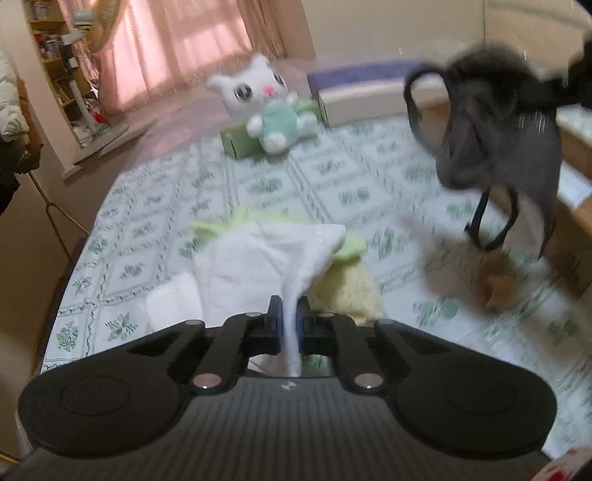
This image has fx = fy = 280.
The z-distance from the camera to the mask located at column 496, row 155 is 13.1 cm.
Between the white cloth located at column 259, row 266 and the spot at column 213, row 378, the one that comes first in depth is the spot at column 213, row 378.
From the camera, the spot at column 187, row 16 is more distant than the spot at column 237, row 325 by 125.8 cm.
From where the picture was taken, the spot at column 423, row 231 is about 25.9 cm away.
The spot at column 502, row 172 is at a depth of 12.9 cm.
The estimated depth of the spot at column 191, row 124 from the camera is 75.7 cm.
